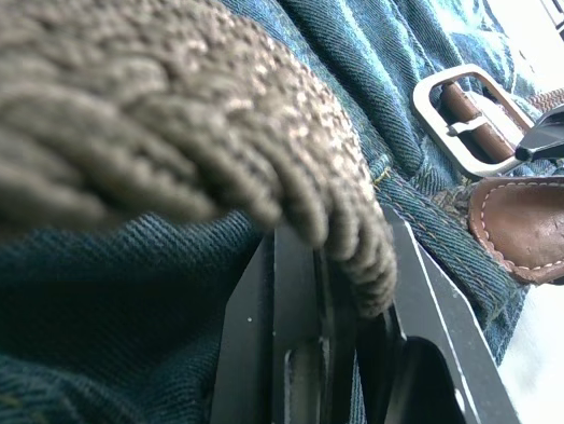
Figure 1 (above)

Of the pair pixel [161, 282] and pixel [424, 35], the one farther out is pixel [424, 35].
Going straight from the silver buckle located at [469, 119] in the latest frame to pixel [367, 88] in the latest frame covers 2.2 in.
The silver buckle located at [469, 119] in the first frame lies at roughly 6.4 in from the camera.
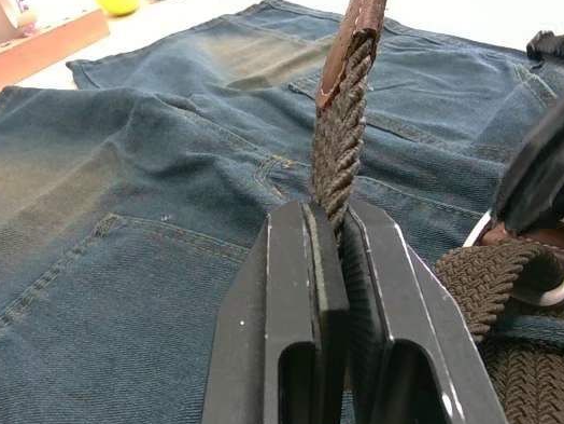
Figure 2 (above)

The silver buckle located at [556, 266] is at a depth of 5.8 in.
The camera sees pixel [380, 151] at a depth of 10.2 in.
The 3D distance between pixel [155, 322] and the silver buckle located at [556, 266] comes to 6.6 in.
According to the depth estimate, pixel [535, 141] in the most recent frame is 5.8 in from the camera.
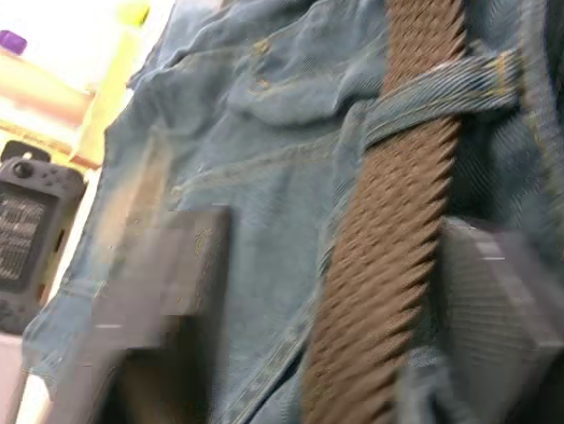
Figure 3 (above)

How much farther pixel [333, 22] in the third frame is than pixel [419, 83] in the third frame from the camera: 3.6 in.
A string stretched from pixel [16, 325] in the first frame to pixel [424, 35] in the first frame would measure 7.3 in.
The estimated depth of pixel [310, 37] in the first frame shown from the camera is 5.1 in.
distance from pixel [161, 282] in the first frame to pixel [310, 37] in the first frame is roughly 3.5 in
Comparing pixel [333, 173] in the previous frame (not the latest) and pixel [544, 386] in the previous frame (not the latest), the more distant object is pixel [544, 386] in the previous frame (not the latest).
